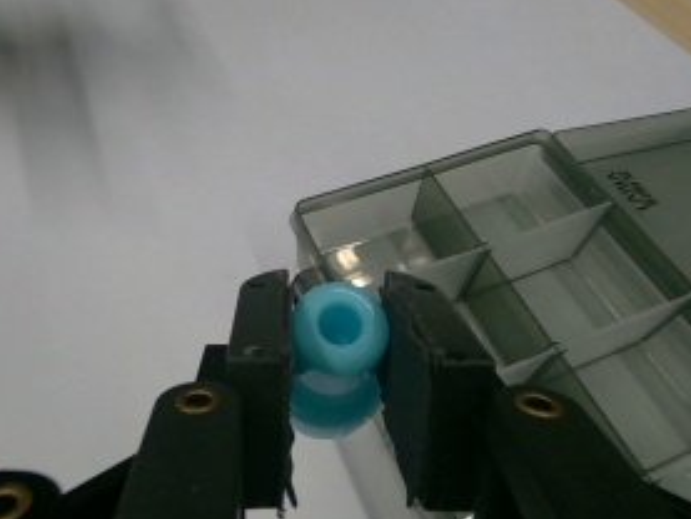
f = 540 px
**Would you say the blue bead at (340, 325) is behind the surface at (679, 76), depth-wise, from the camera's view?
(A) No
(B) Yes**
A

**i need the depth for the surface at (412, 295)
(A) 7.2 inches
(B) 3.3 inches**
B

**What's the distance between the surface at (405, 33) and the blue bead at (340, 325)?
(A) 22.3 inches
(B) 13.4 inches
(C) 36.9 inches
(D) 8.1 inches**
B

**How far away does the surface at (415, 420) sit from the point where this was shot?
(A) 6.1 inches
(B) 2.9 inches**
B

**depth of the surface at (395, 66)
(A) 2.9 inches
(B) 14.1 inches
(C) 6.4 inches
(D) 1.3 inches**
B

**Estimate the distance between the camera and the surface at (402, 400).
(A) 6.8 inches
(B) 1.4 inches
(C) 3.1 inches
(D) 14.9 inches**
C

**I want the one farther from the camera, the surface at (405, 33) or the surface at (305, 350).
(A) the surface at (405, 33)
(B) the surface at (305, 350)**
A

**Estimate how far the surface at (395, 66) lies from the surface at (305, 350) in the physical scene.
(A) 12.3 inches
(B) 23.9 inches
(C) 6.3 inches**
A

